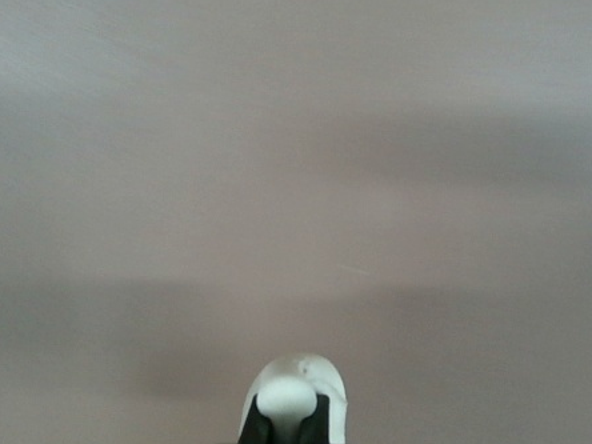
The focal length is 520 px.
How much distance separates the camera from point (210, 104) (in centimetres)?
24.1

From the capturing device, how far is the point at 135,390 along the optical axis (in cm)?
27.5

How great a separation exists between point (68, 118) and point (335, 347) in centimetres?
17.0

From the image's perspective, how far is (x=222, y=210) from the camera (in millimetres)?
253

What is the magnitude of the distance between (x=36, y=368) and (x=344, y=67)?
0.22 m

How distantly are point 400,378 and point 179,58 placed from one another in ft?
0.64

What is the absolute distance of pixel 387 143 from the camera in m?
0.24

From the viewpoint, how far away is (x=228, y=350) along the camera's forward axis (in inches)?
10.63

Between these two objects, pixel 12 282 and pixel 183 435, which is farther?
pixel 183 435

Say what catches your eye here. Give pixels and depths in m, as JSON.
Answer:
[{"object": "bun", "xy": [300, 394], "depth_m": 0.140}]

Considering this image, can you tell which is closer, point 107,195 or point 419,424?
point 107,195

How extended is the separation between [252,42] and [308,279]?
115mm

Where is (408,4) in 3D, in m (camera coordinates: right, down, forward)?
(0.050, -0.096, 0.231)

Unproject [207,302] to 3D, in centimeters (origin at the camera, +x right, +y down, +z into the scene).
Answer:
(-4.5, 4.1, 26.4)

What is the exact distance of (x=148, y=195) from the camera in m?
0.25

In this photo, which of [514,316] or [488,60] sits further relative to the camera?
[514,316]

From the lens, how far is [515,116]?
0.793 ft

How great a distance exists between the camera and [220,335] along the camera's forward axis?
0.27 m
